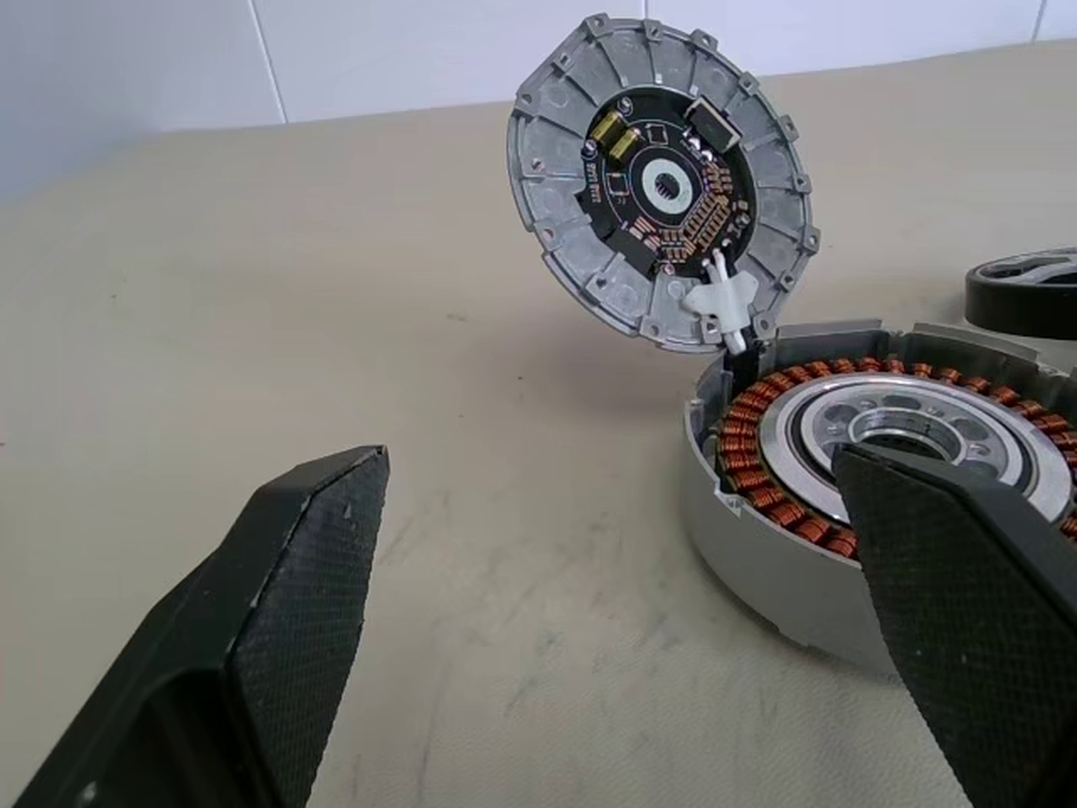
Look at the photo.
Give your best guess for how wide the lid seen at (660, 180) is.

around 8.7 cm

